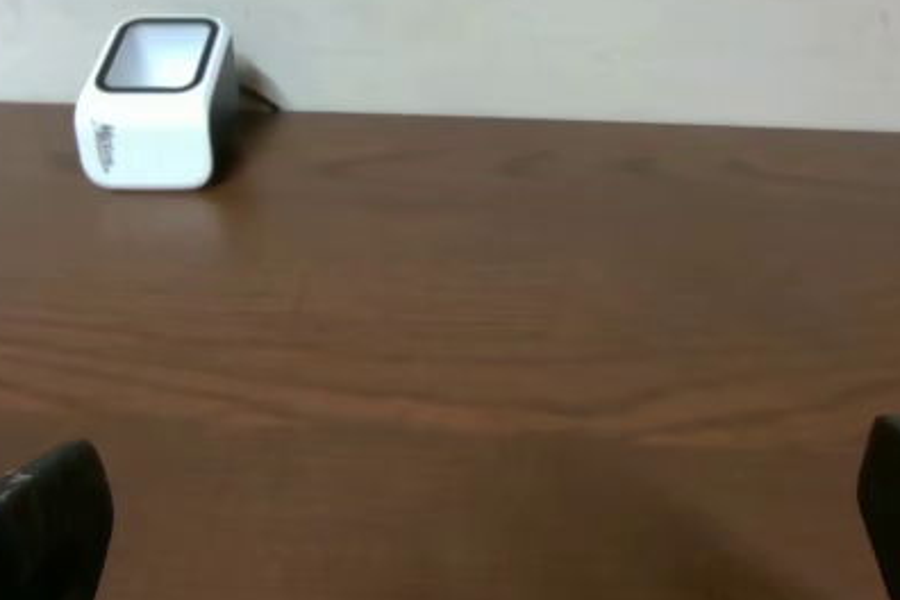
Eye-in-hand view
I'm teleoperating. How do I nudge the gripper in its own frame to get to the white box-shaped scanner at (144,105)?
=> 21.2 centimetres left, 5.3 centimetres down, 39.1 centimetres forward.
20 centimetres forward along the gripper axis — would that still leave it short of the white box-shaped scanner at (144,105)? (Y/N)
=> Y.
